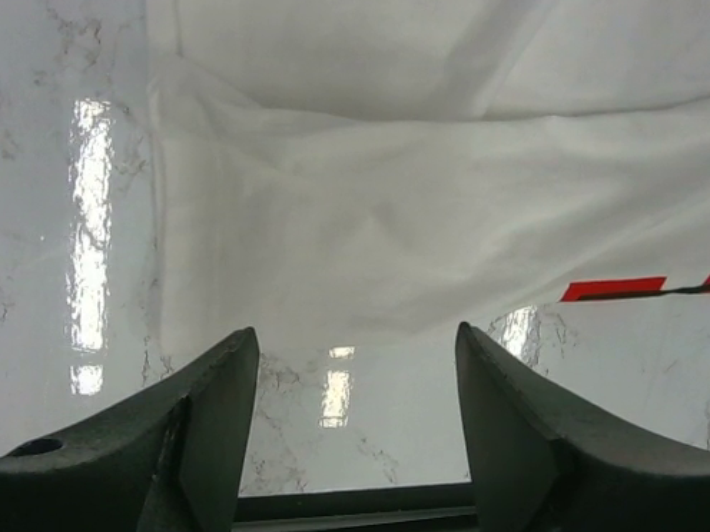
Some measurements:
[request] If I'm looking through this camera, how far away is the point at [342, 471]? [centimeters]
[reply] Roughly 31.9 centimeters.
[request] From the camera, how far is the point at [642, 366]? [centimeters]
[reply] Roughly 36.3 centimeters.
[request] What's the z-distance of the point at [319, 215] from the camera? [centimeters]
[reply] Roughly 27.8 centimeters.
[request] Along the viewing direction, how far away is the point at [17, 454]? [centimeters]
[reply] Roughly 7.3 centimeters.
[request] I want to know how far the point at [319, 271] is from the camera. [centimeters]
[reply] Roughly 28.5 centimeters.
